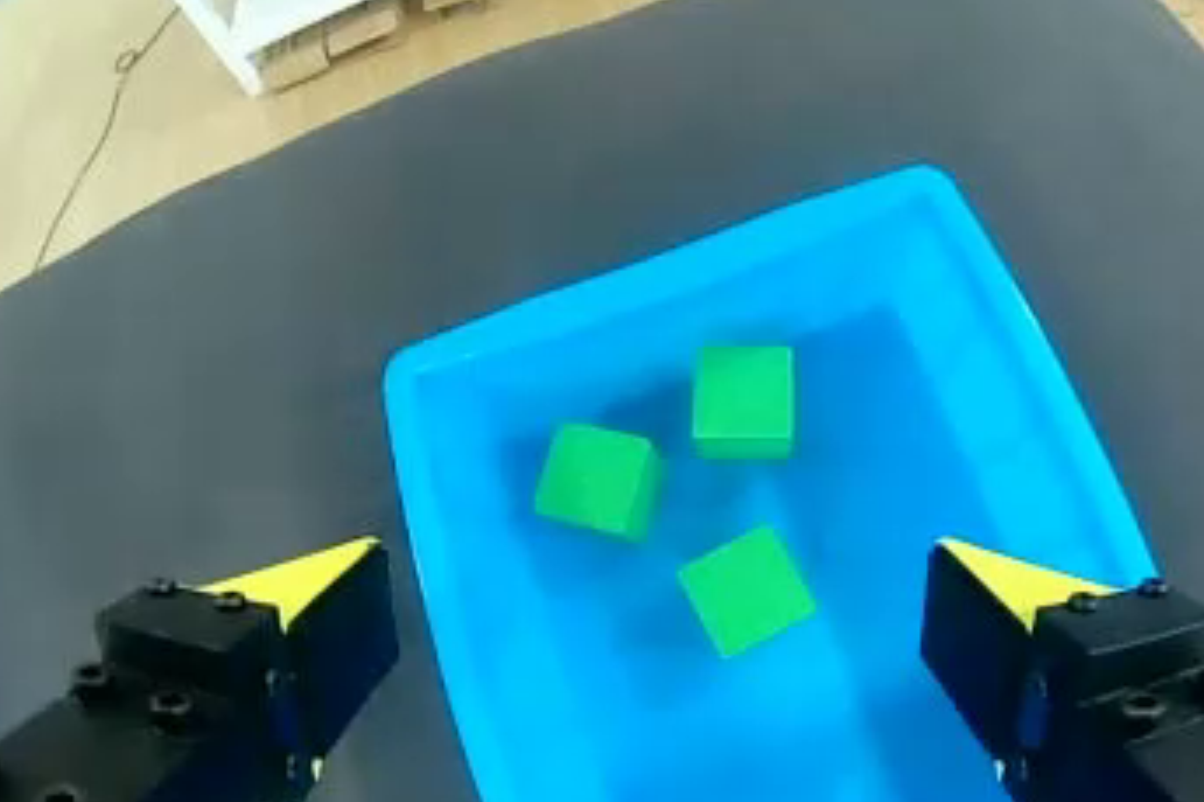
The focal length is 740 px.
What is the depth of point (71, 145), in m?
1.494
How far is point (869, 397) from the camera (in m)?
0.245
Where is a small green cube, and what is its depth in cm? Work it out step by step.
Position in the image: (743, 386)
Edge pixels: (743, 348), (743, 457)
Span in pixels = 457 - 348 = 109 px
Actual span: about 3.2 cm
Depth = focal length * actual span / span in pixels = 740 * 3.2 / 109 = 21.7 cm
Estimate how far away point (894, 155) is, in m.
0.292
